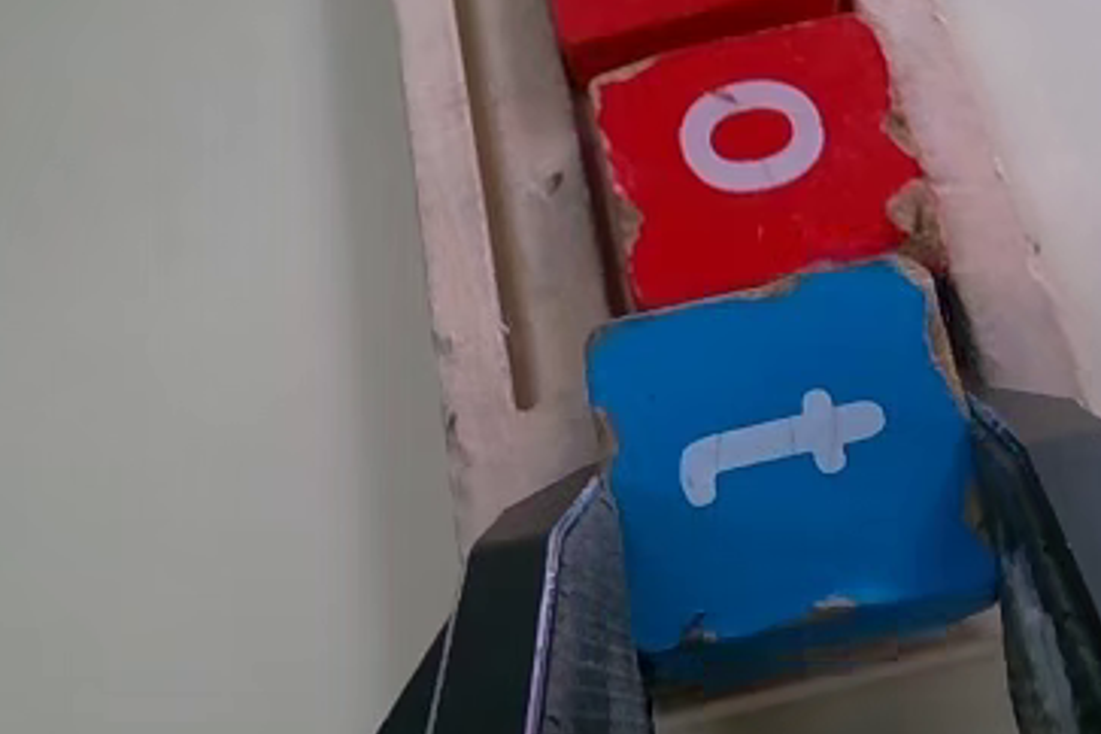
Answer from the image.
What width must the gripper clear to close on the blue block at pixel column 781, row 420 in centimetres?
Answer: 2.9
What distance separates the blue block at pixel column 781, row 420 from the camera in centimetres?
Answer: 9.8
